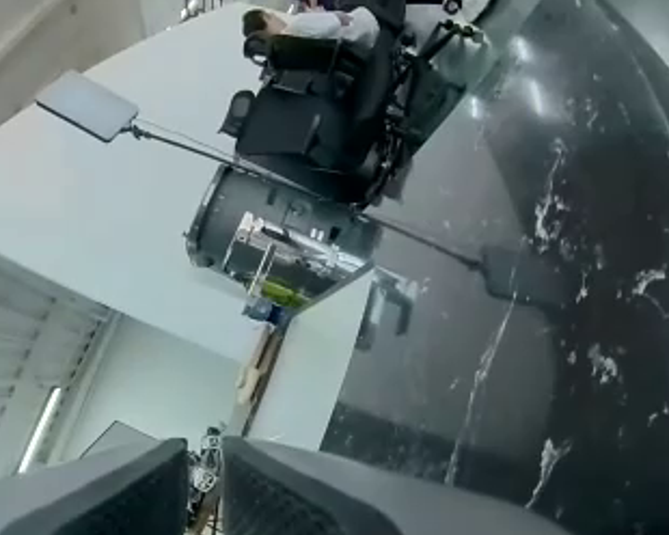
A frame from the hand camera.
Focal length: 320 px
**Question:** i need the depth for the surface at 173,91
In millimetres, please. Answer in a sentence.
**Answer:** From the viewpoint of this photo, the surface at 173,91 is 2447 millimetres away.

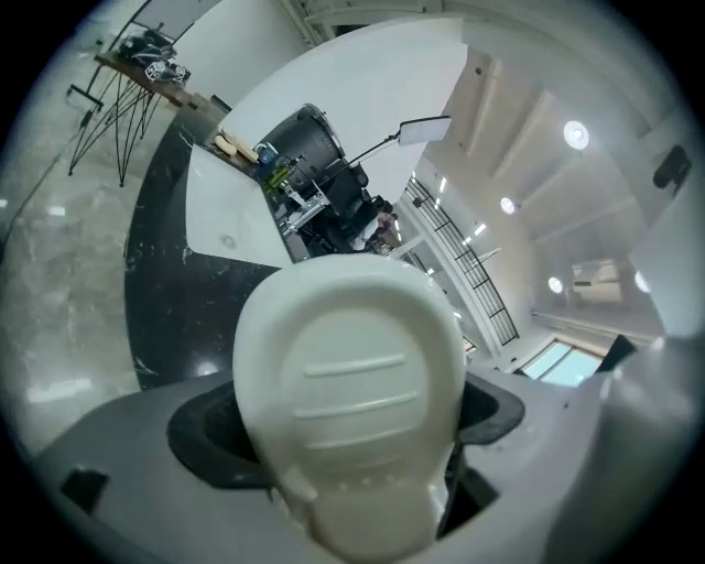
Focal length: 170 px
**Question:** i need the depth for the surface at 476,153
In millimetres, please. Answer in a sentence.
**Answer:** From the viewpoint of this photo, the surface at 476,153 is 4719 millimetres away.

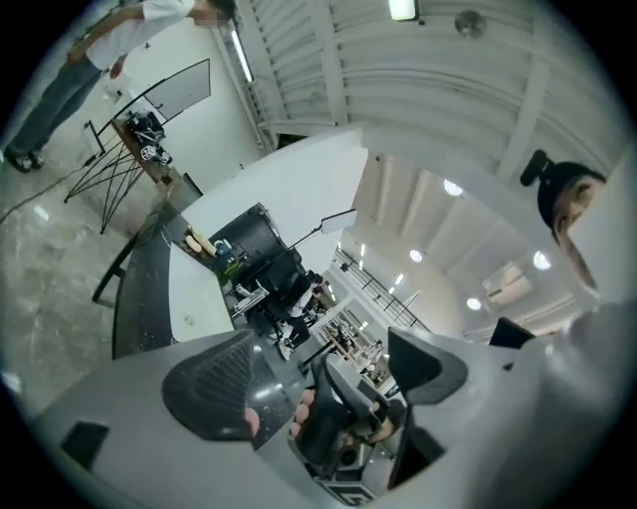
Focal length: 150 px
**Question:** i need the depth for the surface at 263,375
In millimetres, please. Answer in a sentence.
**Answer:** From the viewpoint of this photo, the surface at 263,375 is 460 millimetres away.

